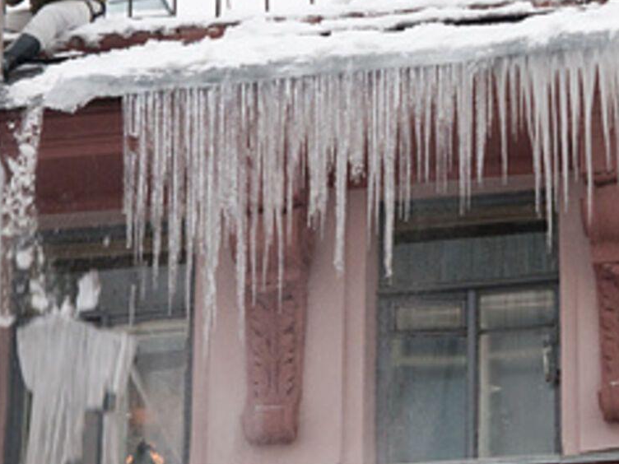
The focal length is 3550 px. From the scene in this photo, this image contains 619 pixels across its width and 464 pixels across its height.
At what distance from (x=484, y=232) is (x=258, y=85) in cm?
126

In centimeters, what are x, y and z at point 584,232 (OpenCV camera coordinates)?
(124, 0, 1595)

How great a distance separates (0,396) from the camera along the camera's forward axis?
54.7 ft

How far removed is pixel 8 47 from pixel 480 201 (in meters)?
2.32

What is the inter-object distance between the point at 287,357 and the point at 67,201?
1.42 m

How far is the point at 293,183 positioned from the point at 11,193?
1319 millimetres

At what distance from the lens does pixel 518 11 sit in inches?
631

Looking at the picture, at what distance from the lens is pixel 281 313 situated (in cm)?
1611

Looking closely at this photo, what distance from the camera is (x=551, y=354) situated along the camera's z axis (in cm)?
1604

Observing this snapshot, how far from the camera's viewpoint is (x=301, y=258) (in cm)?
1615

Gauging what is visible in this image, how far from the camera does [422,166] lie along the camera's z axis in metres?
16.2

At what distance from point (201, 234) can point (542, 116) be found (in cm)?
169

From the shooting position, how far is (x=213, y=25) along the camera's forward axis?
16.9 m

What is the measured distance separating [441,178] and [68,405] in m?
2.04

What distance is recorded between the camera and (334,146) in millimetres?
16066

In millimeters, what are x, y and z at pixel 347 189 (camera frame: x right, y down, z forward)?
(176, -195, 16362)

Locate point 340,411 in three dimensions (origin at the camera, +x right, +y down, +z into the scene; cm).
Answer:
(14, 81, 1594)

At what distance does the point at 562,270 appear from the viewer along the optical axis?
16.0 meters
